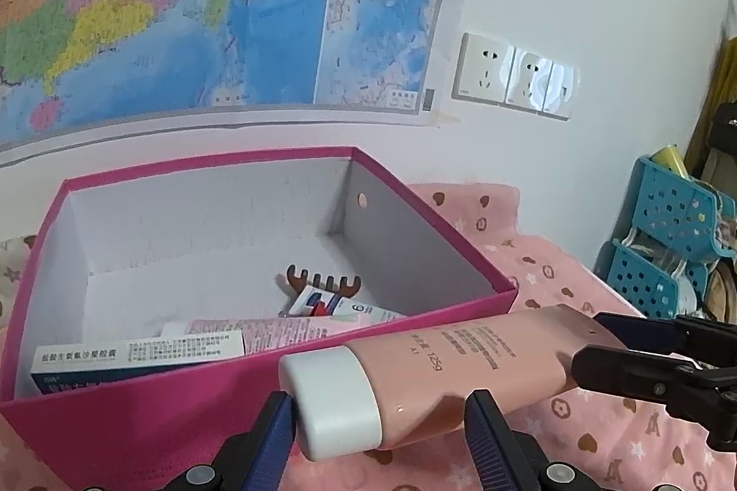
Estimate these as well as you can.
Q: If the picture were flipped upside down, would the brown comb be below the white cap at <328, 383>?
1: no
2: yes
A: 2
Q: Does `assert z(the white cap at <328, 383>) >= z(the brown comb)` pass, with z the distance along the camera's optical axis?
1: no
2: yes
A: 1
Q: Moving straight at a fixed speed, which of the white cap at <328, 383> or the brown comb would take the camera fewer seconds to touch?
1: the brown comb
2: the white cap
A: 2
